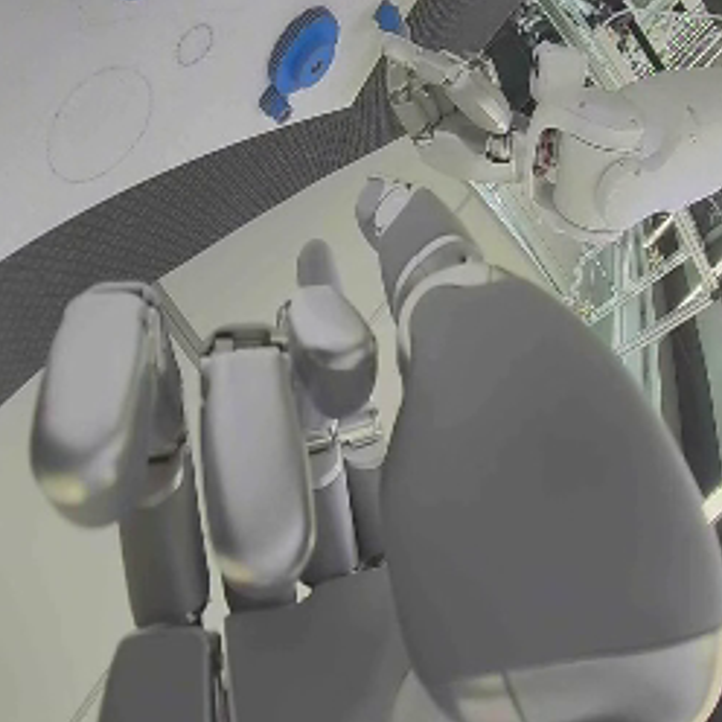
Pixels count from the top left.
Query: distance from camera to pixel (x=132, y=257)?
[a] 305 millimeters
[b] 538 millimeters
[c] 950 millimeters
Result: a
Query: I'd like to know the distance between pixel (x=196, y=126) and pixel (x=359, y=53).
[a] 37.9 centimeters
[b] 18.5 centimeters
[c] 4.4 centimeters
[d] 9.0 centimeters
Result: b
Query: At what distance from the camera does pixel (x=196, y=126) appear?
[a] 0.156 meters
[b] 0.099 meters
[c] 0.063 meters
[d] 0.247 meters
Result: d
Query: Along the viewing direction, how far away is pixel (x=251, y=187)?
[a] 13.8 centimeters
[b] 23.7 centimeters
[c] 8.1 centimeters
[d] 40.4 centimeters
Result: d
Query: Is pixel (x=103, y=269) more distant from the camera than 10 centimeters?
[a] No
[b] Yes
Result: b
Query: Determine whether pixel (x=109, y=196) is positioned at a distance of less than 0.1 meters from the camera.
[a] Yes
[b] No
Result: b
